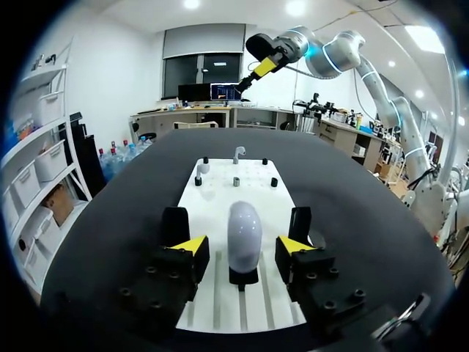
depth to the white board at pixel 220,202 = 21 centimetres.
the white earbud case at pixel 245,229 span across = 2 centimetres.
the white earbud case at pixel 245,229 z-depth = 10 centimetres.
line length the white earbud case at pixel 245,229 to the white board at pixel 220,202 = 12 centimetres.
